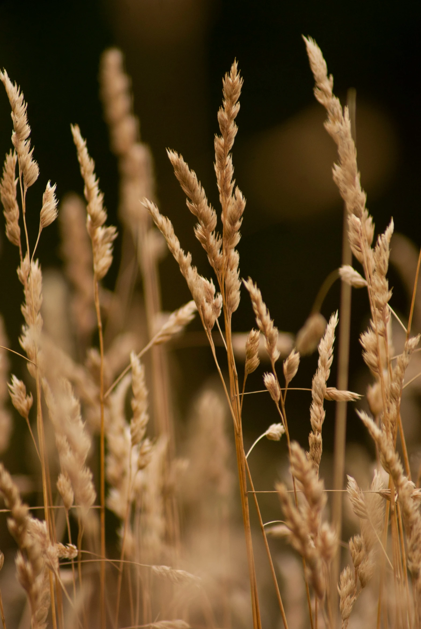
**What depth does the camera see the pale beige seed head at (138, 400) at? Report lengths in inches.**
6.6 in

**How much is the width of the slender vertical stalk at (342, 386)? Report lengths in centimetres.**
0.3 cm

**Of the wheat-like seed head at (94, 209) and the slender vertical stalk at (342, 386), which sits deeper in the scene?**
The slender vertical stalk

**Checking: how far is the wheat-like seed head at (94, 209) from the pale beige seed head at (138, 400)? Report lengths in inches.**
2.8 in

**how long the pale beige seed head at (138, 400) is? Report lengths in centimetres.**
3.3 cm

